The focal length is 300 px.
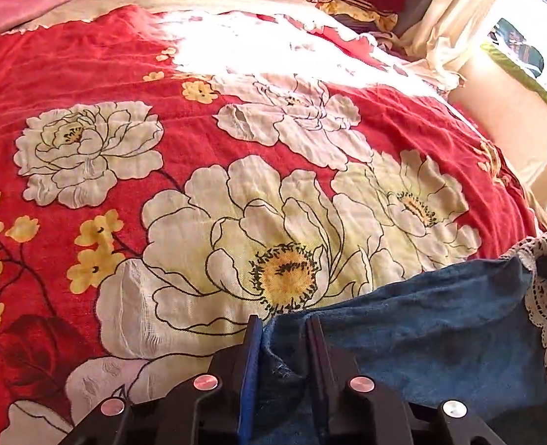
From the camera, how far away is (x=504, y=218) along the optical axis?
0.266 metres

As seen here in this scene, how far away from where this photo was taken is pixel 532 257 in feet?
0.605

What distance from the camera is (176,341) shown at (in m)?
0.123

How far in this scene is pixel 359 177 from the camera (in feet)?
0.790

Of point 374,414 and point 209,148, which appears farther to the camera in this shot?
point 209,148

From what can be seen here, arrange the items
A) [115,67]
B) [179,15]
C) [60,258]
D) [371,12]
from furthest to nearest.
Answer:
[371,12], [179,15], [115,67], [60,258]

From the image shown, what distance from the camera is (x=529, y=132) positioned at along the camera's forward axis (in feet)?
3.812

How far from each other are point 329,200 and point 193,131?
108 mm

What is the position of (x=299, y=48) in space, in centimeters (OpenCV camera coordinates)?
(3.7, -26.4, 40.5)

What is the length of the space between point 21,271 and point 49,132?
0.104 m

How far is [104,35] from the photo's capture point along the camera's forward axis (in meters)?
0.305

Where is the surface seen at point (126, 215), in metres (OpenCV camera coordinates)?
(-0.080, -0.005, 0.152)

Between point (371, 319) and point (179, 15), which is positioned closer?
point (371, 319)

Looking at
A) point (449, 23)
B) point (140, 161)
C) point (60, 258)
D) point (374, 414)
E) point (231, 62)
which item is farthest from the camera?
point (449, 23)

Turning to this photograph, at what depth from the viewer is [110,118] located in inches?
7.39

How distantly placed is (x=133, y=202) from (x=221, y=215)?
5.1 cm

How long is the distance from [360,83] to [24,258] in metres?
0.411

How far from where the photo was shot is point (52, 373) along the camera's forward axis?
95mm

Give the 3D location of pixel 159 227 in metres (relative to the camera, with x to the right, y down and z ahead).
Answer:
(-0.061, 0.002, 0.155)

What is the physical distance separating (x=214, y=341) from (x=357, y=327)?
0.222ft

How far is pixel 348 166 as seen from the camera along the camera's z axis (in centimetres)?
24.3

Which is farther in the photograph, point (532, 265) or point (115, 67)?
point (115, 67)
